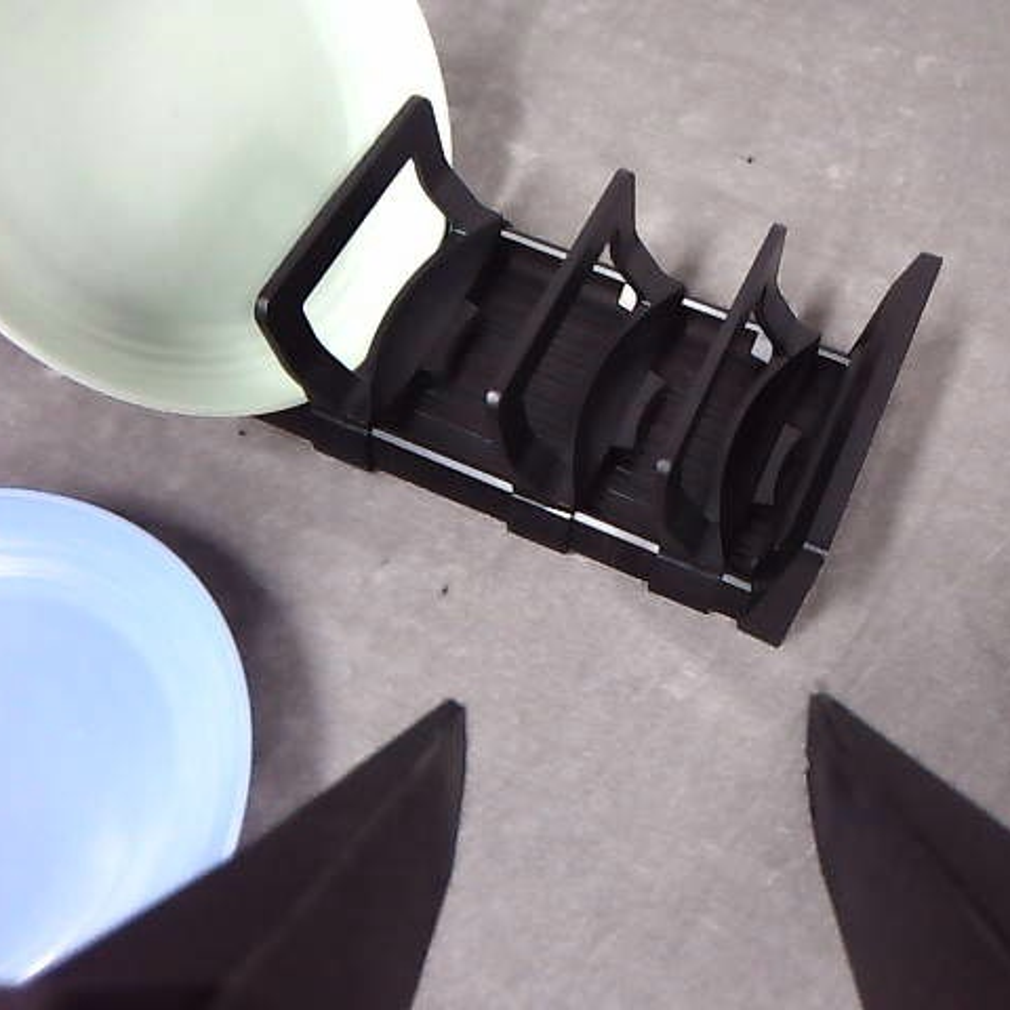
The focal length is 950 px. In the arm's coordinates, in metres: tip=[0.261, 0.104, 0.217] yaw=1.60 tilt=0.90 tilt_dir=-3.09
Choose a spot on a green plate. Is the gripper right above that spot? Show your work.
Green plate: at (156, 190)
Where the gripper would land: (645, 923)
Error right in the picture ≈ -0.165 m
Error up in the picture ≈ 0.214 m
Picture right, in the arm's axes = (cos(yaw), sin(yaw)) = (cos(1.60), sin(1.60)) = (-0.029, 1.000)
Picture up, in the arm's axes = (-sin(yaw), cos(yaw)) = (-1.000, -0.029)
Move = error right · picture right + error up · picture up = -0.165 · (-0.029, 1.000) + 0.214 · (-1.000, -0.029) = (-0.209, -0.171) m
New position = tip + move = (0.261, 0.104) + (-0.209, -0.171) = (0.052, -0.067) m
Length of the move = √((-0.209)² + (-0.171)²) = 0.270 m
Lined up (within 0.02 m)? 0.270 ≥ 0.02, so no
